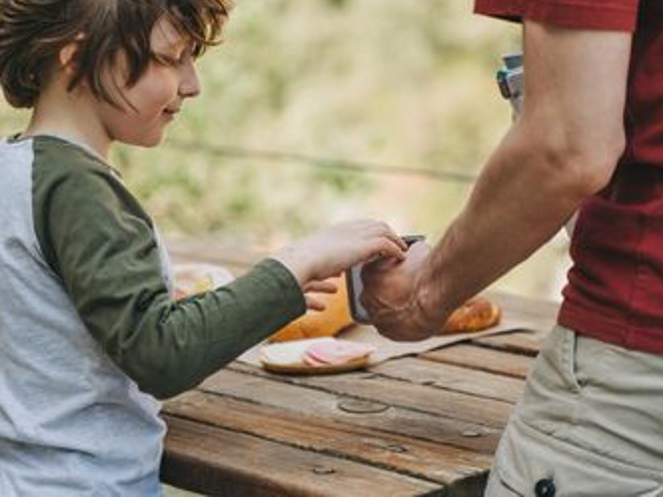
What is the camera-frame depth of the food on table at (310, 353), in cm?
209.6
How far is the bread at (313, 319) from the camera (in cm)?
224.4
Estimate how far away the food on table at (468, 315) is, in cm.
233.6
